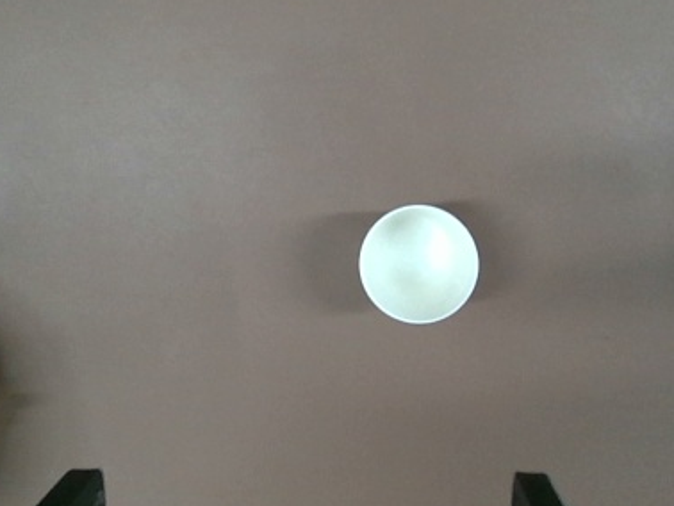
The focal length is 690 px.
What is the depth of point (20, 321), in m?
0.543
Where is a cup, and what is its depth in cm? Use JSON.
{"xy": [418, 266], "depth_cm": 48.6}
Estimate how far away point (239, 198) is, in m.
0.527
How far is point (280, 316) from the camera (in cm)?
53.8
